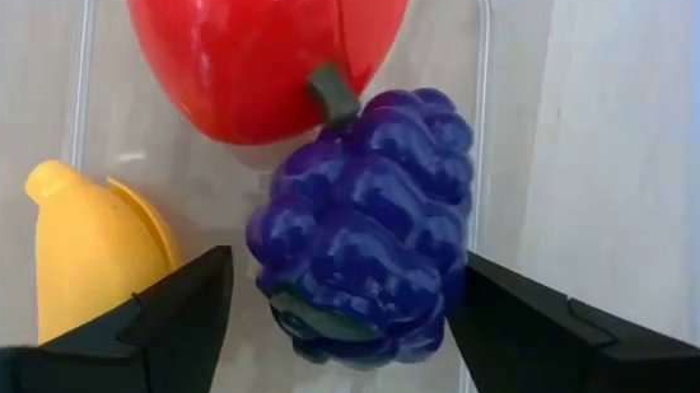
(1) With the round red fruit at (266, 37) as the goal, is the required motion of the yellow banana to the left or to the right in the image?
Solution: right
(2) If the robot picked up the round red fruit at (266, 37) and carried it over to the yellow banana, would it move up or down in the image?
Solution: down
